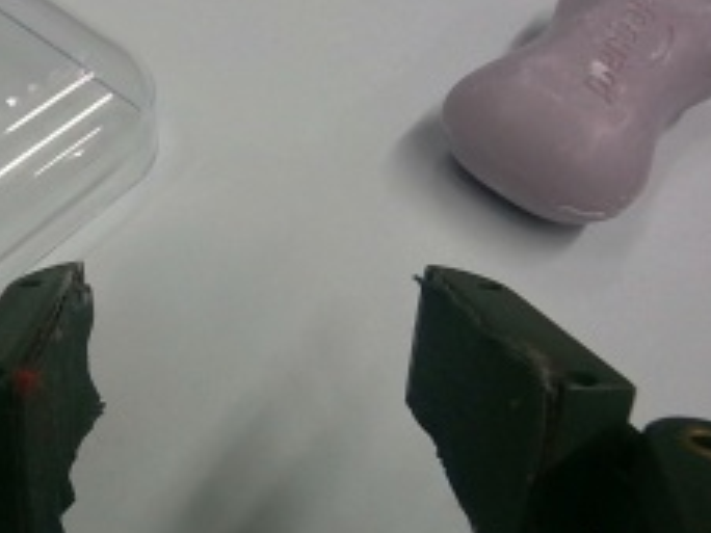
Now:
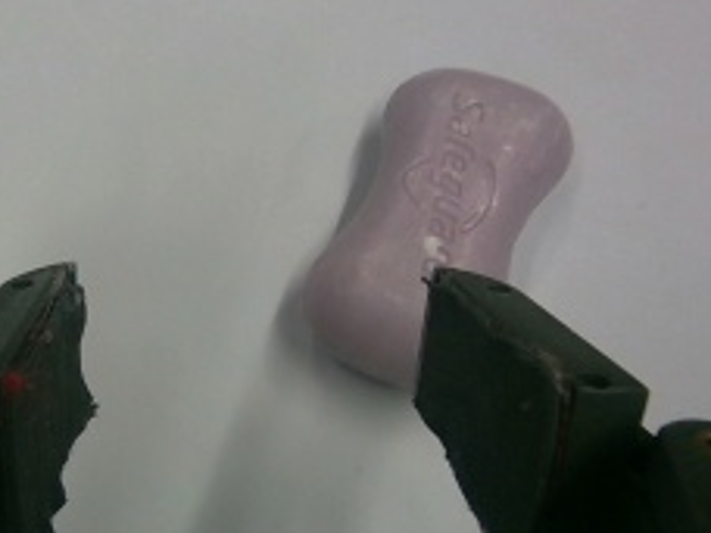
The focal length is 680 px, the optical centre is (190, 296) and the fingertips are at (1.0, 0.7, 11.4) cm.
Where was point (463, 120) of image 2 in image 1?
out of view
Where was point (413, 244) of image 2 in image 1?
[580, 62]
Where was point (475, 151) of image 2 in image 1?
[657, 15]
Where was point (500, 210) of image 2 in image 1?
[672, 65]
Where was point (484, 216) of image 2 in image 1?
[656, 63]
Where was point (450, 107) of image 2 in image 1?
out of view
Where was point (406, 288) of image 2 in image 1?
[567, 90]
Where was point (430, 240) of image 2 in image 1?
[597, 64]
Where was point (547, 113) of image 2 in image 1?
out of view
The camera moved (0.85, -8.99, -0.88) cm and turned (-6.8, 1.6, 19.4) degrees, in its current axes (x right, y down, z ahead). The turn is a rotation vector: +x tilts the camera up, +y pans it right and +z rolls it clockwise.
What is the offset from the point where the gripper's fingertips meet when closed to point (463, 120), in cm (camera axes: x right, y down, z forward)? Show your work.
Match in image 1: out of view, so can't triangulate
Depth by eye ≈ 17.6 cm
Right of the camera = (x − centre x) × depth ÷ focal length = (463 − 190) × 17.6 ÷ 680 = 7.1 cm
Down from the camera = (y − centre y) × depth ÷ focal length = (120 − 296) × 17.6 ÷ 680 = -4.6 cm
From the fingertips = (right, down, depth) − fingertips = (7.1, -4.6, 17.6) − (1.0, 0.7, 11.4) = (6.1, -5.3, 6.2) cm
If I closed now, would that point be between the fingertips? no
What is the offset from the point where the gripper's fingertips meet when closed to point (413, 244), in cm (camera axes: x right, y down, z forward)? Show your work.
Match in image 1: (580, 62)
Lens distortion: small
Without the rotation = (580, 62) rotated by (6.8, -1.6, -19.4) degrees = (461, -149)
Parallax in y = -149 − 244 = -393 px
Pixels from centre = -149 − 296 = -445 px
Depth = (focal length × move down − pixels from centre × move ahead) ÷ parallax = (680 × (-8.99) − (-445) × (-0.88)) ÷ (-393) = (-6113.2 − 391.6) ÷ (-393) = -6504.8 ÷ (-393) = 16.6 cm
Right of the camera = (x − centre x) × depth ÷ focal length = (413 − 190) × 16.6 ÷ 680 = 5.4 cm
Down from the camera = (y − centre y) × depth ÷ focal length = (244 − 296) × 16.6 ÷ 680 = -1.3 cm
From the fingertips = (right, down, depth) − fingertips = (5.4, -1.3, 16.6) − (1.0, 0.7, 11.4) = (4.4, -2.0, 5.2) cm
If I closed now, would that point be between the fingertips? no
